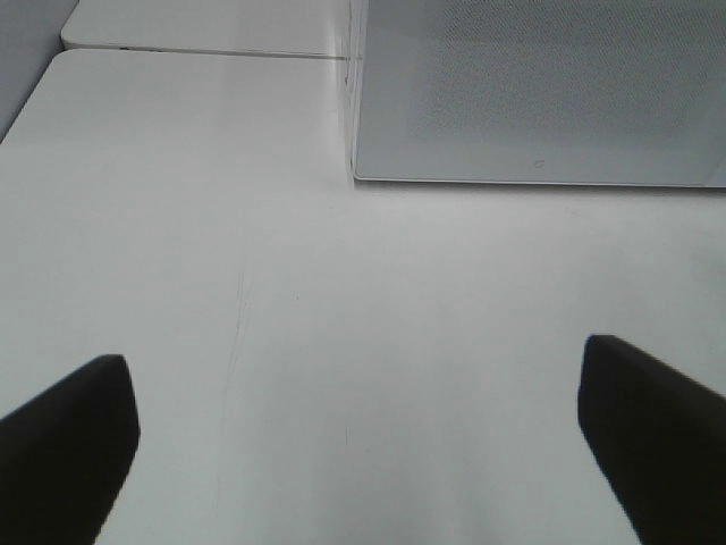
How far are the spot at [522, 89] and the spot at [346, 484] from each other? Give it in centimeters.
They're about 34.2cm apart.

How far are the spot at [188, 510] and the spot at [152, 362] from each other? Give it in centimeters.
They're about 11.3cm apart.

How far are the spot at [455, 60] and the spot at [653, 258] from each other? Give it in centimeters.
They're about 25.6cm apart.

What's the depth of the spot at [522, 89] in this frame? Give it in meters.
Approximately 0.478m.

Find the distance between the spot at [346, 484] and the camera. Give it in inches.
About 14.2in from the camera.

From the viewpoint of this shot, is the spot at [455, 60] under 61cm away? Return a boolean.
True

